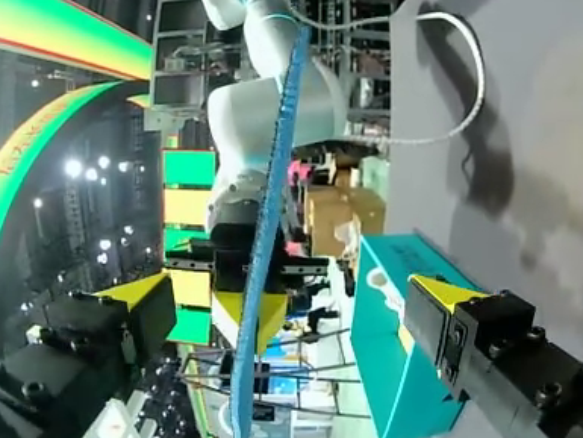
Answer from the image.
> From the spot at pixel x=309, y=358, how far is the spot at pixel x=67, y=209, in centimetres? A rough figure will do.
About 512 cm
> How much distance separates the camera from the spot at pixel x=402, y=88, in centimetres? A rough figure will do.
About 79 cm
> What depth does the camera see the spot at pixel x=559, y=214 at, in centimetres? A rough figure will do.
About 27 cm
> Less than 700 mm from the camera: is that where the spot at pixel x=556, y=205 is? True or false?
True
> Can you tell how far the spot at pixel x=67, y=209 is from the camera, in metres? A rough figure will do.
About 4.82 m
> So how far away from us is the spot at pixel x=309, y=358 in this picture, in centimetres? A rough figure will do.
About 549 cm
